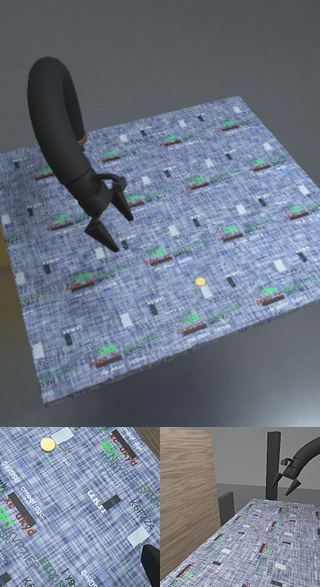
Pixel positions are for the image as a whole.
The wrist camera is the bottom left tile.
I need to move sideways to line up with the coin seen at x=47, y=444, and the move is 0.04 m to the left.
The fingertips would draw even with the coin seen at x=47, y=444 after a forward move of 0.23 m.
